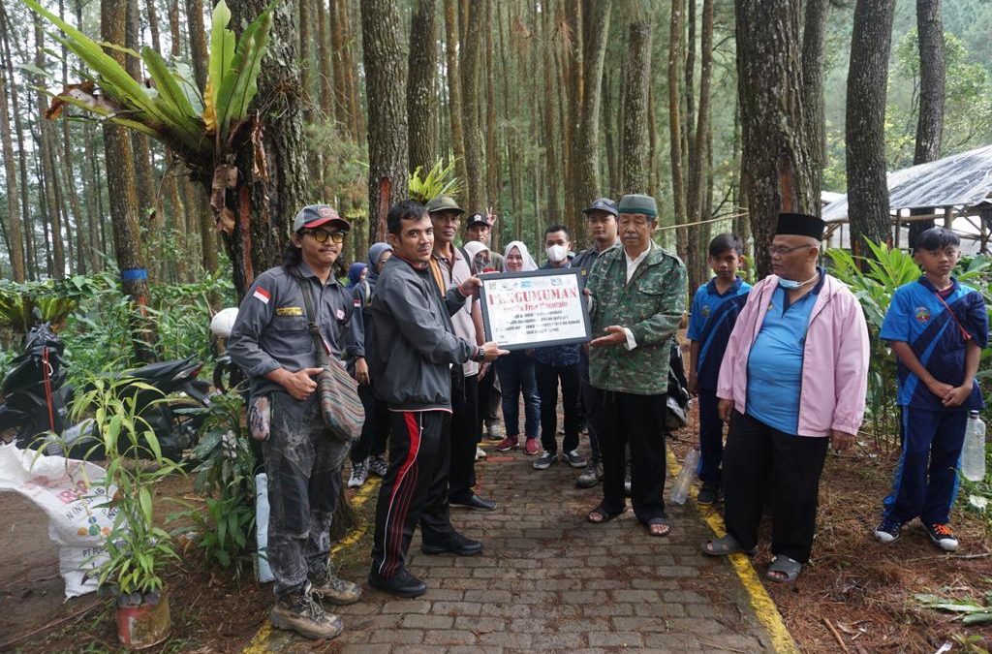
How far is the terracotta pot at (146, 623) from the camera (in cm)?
301.4
